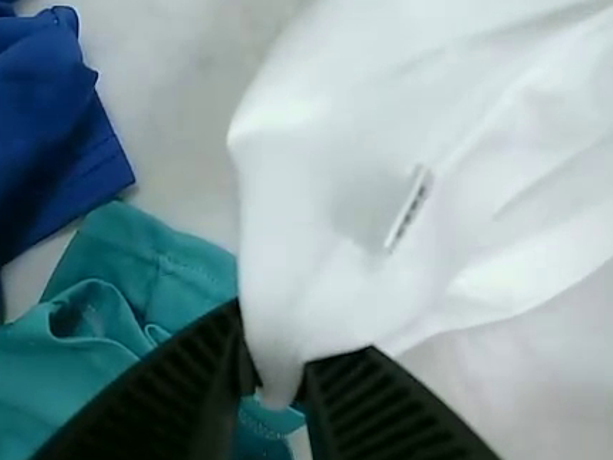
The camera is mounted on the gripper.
camera to point (140, 227) distance pls
[A] 57.2 centimetres
[B] 90.5 centimetres
[C] 22.9 centimetres
[D] 36.2 centimetres
=> C
Tell me the distance from the camera to point (177, 36).
[A] 21.0 centimetres
[B] 10.0 centimetres
=> A
Please tell me the depth of point (603, 292) as seen from the camera.
[A] 19.9 centimetres
[B] 10.8 centimetres
=> A
So how far away from us is point (239, 29) in this picture?
[A] 79.4 centimetres
[B] 156.4 centimetres
[C] 20.5 centimetres
[D] 40.3 centimetres
=> C
In this picture, how far from the camera is point (151, 43)?
[A] 13.5 centimetres
[B] 8.6 centimetres
[C] 21.3 centimetres
=> C
